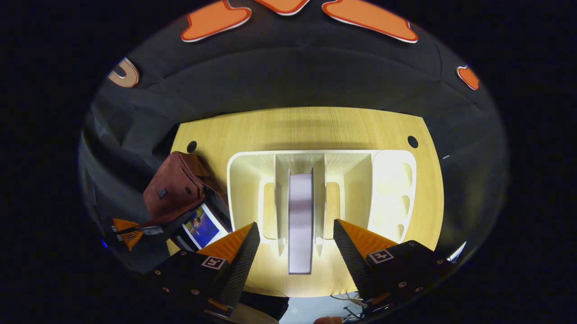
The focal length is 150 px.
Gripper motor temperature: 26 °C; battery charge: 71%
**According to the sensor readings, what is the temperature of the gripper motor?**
The gripper motor is at 26 °C.

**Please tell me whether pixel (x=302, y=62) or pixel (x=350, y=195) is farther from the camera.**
pixel (x=350, y=195)

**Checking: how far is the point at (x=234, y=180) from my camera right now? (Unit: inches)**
10.4 inches

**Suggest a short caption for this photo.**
Gripper poised over a divided container

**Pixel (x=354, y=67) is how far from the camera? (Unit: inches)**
7.9 inches

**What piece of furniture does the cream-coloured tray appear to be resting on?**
Table

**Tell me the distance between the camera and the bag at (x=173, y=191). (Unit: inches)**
12.5 inches

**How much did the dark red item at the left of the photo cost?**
Can't tell from the photo

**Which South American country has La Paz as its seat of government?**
La Paz is the seat of government of Bolivia.

